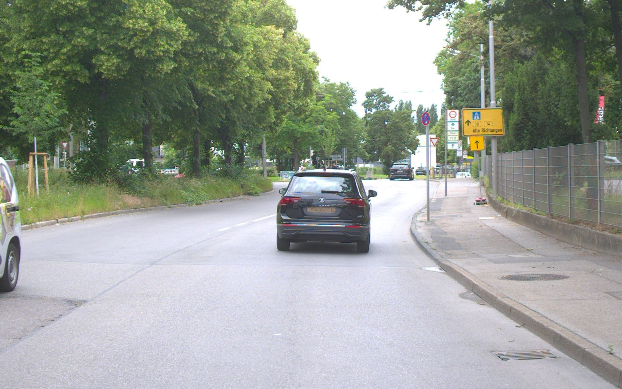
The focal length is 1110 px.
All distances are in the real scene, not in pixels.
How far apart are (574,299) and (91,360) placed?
5847 mm

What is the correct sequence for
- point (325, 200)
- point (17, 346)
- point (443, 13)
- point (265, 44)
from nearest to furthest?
point (17, 346) < point (325, 200) < point (443, 13) < point (265, 44)

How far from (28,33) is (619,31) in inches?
895

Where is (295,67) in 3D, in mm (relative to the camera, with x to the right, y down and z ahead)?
(-736, -6533, 59437)

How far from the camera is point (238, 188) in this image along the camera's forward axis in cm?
5693

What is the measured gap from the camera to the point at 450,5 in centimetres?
2616

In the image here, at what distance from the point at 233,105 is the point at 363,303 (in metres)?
46.7

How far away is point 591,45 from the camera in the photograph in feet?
74.7

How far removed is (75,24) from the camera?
128 ft

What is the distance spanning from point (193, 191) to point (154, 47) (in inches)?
433

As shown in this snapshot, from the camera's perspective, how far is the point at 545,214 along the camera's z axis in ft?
84.6

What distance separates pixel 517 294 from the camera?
43.3 ft

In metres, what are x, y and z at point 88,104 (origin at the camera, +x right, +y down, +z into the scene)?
(-8.87, -3.45, 44.72)

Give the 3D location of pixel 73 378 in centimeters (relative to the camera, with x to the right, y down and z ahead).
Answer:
(-176, 140, 833)

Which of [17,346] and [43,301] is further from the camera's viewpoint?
[43,301]

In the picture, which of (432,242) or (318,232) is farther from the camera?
(432,242)

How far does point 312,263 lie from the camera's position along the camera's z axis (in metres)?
18.8

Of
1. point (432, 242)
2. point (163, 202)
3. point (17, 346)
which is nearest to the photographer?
point (17, 346)

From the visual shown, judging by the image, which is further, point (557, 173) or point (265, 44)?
point (265, 44)

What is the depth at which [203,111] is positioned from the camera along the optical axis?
2194 inches

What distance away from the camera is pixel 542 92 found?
35.8 metres

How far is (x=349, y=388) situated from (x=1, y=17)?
115 feet

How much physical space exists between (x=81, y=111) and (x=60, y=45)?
587cm
